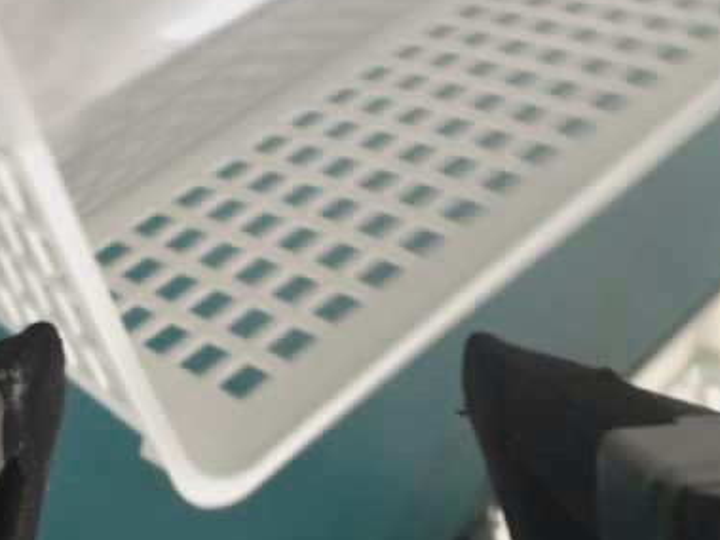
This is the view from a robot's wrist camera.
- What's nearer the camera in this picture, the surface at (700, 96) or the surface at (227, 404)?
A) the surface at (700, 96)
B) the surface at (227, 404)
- B)
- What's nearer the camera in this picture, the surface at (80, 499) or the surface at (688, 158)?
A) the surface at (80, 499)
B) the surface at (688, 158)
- A)
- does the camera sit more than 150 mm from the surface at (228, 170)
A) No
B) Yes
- B)
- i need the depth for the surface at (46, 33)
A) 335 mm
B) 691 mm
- A)
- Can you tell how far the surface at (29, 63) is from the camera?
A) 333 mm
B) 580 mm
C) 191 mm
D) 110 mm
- A)
